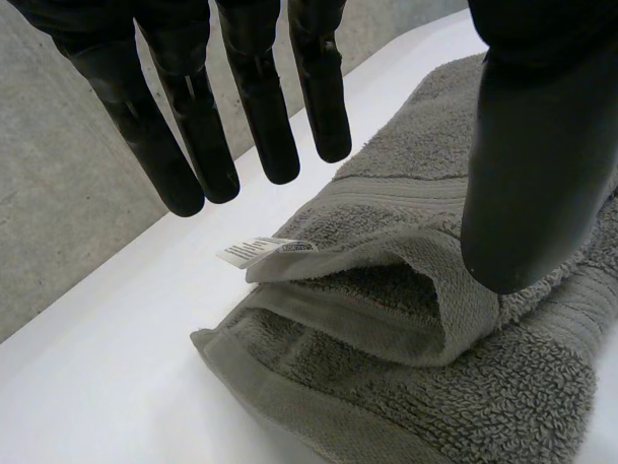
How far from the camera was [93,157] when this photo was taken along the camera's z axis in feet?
1.892

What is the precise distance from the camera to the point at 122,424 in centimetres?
26.5

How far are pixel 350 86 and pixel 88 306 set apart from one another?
540mm

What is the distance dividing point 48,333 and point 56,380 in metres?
0.132

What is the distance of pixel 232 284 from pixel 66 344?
22.3 cm

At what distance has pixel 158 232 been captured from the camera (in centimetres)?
57.8

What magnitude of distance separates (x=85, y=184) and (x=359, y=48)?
603 mm

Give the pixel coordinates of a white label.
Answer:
[266,249]

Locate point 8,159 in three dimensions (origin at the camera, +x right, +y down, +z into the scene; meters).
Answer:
(-0.391, -0.094, 0.520)

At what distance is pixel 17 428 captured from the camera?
0.331 m

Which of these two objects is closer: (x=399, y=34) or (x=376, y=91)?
(x=376, y=91)

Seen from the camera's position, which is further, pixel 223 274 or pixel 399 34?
pixel 399 34

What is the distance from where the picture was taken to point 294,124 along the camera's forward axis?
69.1 cm

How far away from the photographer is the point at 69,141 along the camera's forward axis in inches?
21.91

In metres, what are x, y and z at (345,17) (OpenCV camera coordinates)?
(0.075, -0.438, 0.817)

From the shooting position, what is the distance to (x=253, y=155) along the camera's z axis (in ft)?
2.149

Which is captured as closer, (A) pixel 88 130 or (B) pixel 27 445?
(B) pixel 27 445

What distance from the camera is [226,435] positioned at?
0.211 metres
